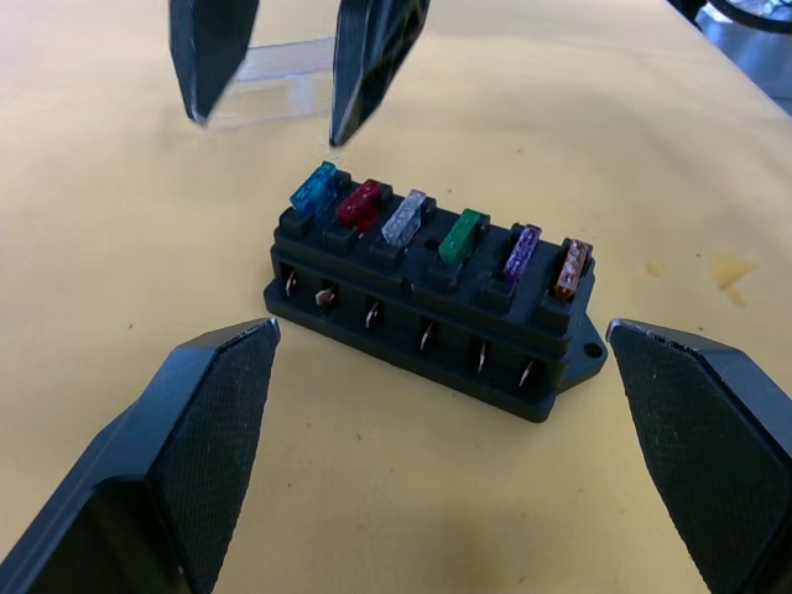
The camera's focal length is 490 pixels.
Q: If tape were laid horizontally from the left edge of the picture, which would it reach using less tape, the green fuse at column 454, row 250 or the teal fuse at column 317, row 192?
A: the teal fuse
B: the green fuse
A: A: the teal fuse
Q: Which direction should the green fuse at column 454, row 250 be nudged, left or right, to bring it sideways toward the teal fuse at column 317, row 192 in the picture?
A: left
B: right
A: A: left
